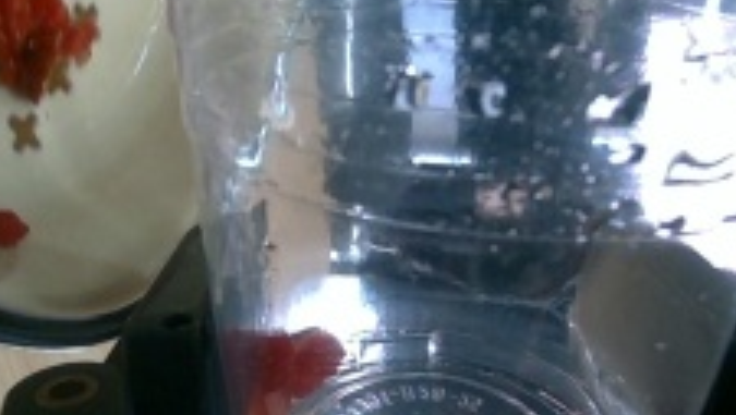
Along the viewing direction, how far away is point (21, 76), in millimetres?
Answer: Close to 109 mm.
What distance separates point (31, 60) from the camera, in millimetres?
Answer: Its depth is about 110 mm.
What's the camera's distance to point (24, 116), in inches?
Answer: Its depth is about 4.3 in.
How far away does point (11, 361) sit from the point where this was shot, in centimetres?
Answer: Approximately 24.3 cm.
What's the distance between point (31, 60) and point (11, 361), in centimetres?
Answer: Looks like 17.0 cm.
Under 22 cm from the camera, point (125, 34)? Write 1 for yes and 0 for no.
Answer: 1
